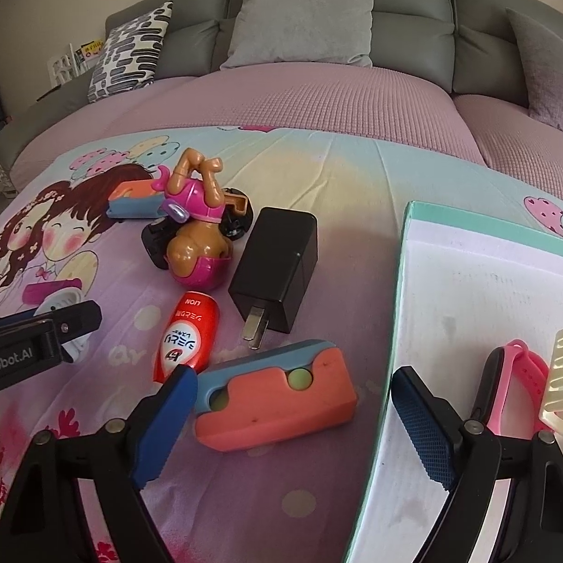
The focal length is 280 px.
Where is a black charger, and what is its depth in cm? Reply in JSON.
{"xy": [280, 269], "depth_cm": 12.4}
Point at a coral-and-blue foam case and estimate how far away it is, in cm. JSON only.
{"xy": [275, 396], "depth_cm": 11.0}
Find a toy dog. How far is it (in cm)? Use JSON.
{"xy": [199, 236], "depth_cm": 14.5}
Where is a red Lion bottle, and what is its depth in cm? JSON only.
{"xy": [186, 336], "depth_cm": 13.2}
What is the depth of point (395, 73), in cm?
51.7
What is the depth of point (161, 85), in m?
0.69
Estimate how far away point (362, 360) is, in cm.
13.2
